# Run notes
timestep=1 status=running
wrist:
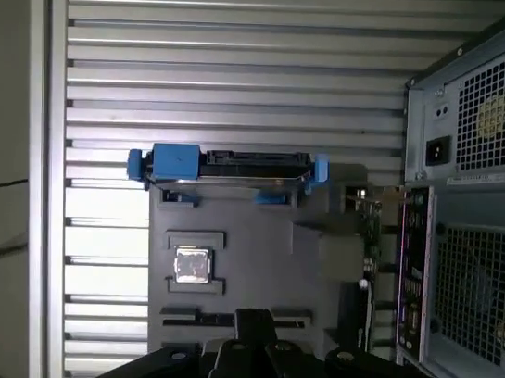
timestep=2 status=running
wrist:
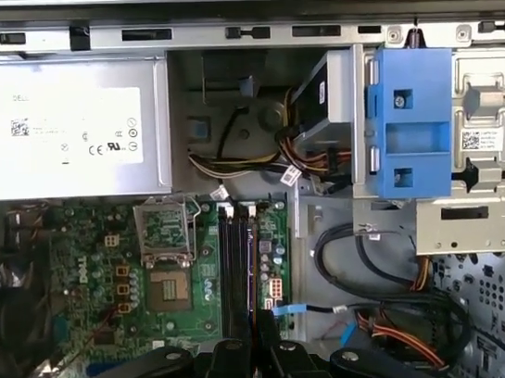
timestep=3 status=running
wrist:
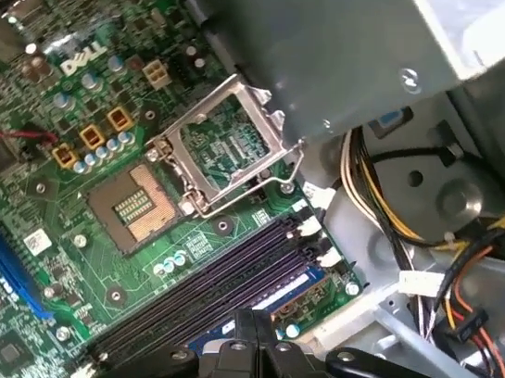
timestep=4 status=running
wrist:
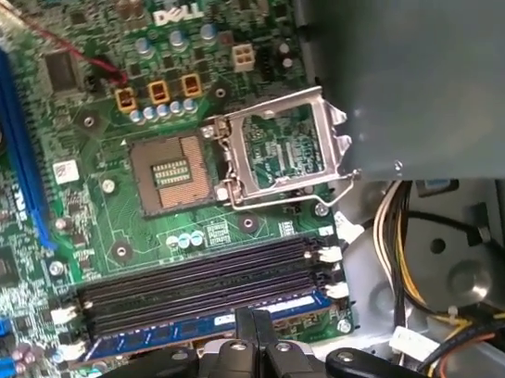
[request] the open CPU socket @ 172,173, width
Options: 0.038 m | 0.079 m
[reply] 0.038 m
